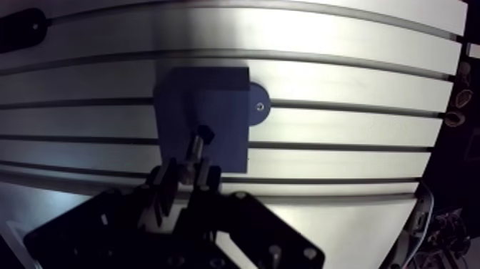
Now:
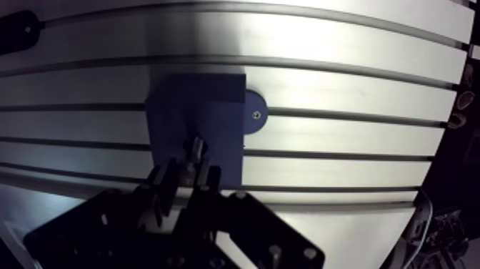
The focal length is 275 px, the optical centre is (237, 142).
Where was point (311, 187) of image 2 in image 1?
[314, 179]
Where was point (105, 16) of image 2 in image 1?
[111, 12]
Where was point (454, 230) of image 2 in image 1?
[456, 229]
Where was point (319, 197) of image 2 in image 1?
[322, 189]
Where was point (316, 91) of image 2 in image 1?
[317, 83]
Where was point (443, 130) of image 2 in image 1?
[441, 121]
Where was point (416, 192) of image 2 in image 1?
[416, 184]
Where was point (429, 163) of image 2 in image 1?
[429, 154]
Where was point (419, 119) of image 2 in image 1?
[418, 110]
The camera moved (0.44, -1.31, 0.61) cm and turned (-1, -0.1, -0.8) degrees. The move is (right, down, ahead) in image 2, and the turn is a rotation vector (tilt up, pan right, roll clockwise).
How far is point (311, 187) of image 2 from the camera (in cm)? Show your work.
Match in image 1: (314, 179)
Lens distortion: small
With the camera's turn undone = (314, 179) rotated by (1, 0.1, 0.8) degrees = (314, 175)
Disparity in y = 175 - 187 = -12 px
Pixels from centre = 175 - 142 = 33 px
Depth = (focal length * move down - pixels from centre * move ahead) / disparity = (275 * (-1.31) - 33 * 0.61) / (-12) = (-360.25 - 20.13) / (-12) = -380.38 / (-12) = 31.7 cm
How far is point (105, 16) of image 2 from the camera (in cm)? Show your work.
Match in image 1: (111, 12)
Lens distortion: too large to triangulate
Depth by eye: about 22.5 cm
